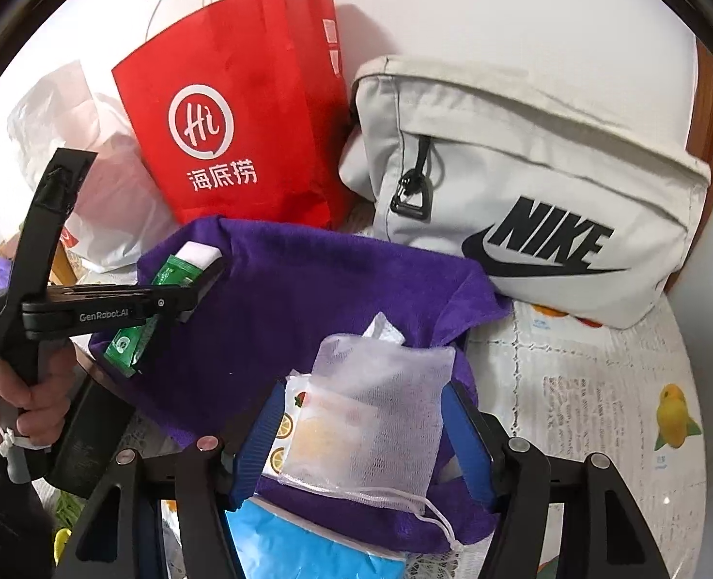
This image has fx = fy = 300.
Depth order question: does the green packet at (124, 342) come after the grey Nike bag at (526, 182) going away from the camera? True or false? true
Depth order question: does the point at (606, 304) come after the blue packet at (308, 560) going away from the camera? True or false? true
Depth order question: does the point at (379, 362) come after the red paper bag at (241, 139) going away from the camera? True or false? false
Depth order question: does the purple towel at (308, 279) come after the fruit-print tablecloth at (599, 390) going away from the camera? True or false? true
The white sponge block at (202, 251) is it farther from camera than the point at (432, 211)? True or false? true
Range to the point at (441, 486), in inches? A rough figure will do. around 5 inches
